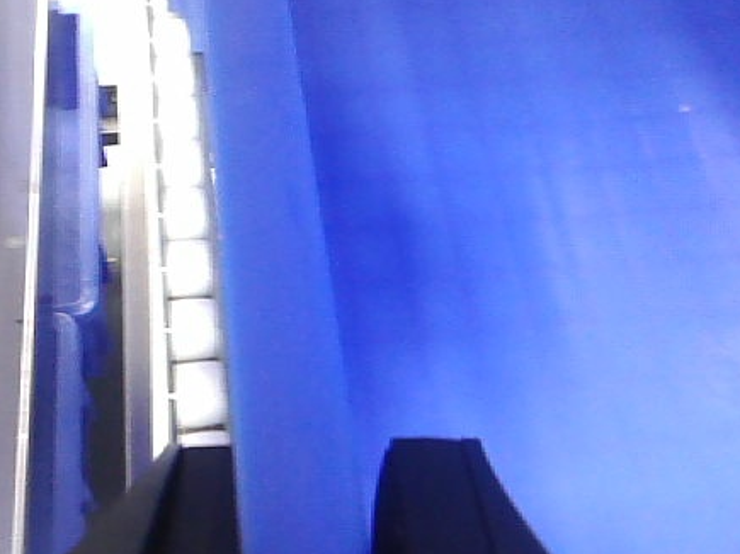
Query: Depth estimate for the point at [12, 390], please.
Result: 13.6 inches
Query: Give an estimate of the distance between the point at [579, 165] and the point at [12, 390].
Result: 9.7 inches
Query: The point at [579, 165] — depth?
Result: 12.7 inches
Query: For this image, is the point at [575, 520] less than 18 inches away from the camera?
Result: yes
